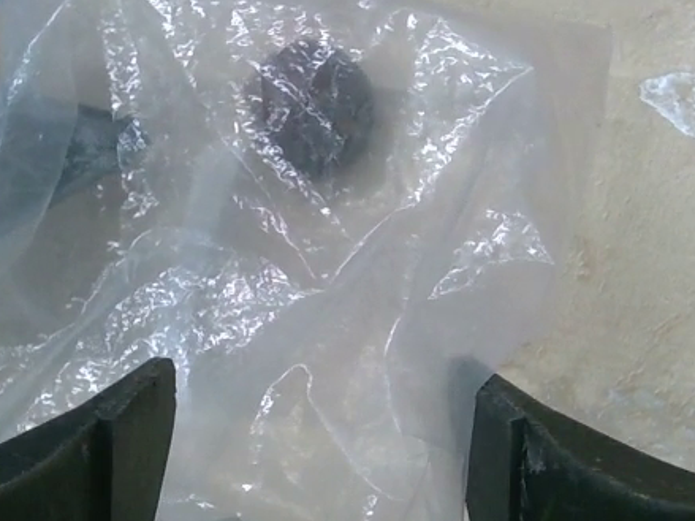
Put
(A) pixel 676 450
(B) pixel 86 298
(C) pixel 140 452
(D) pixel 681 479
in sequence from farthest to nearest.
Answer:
(B) pixel 86 298
(A) pixel 676 450
(C) pixel 140 452
(D) pixel 681 479

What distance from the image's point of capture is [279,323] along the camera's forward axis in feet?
0.801

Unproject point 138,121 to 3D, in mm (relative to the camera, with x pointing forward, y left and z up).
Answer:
(253, 85, 56)

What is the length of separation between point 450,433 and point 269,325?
0.277 feet

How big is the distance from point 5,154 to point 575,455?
7.50 inches

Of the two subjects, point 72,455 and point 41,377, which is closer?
point 72,455

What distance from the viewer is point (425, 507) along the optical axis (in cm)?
24.4

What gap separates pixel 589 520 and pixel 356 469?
175 mm

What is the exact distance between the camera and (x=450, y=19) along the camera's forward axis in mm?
256

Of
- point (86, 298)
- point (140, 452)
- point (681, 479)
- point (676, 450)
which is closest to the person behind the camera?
point (681, 479)

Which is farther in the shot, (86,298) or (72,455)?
(86,298)

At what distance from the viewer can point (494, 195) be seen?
0.246 m

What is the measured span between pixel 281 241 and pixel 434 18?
0.355 feet

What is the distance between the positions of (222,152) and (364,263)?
3.02 inches

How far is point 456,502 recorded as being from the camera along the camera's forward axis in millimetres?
243

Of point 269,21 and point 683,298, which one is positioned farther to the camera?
point 269,21

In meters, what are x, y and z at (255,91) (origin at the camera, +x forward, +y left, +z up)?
(0.263, 0.039, 0.070)

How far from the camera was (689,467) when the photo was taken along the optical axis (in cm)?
23.2

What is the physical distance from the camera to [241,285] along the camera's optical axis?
0.820ft

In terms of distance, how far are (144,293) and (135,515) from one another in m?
0.158

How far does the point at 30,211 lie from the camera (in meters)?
0.206

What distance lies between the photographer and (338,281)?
0.807 ft

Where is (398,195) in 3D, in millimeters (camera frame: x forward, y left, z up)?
(253, -20, 26)
